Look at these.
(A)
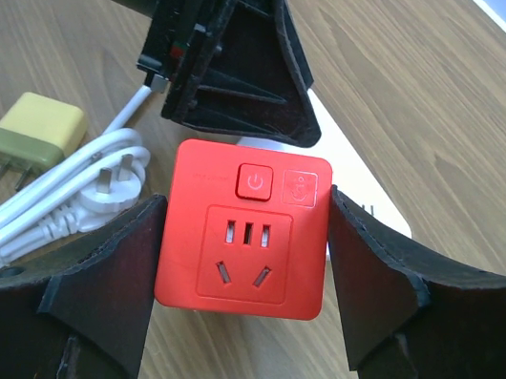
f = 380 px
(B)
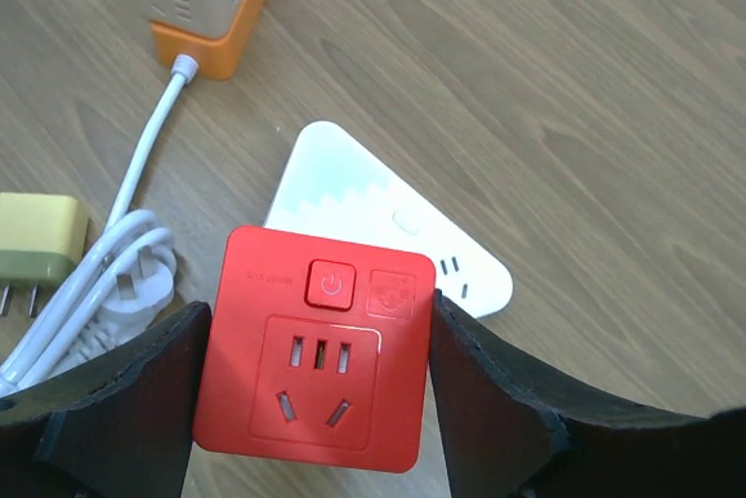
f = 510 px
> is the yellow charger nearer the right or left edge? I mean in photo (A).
Left
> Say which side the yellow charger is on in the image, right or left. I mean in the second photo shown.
Left
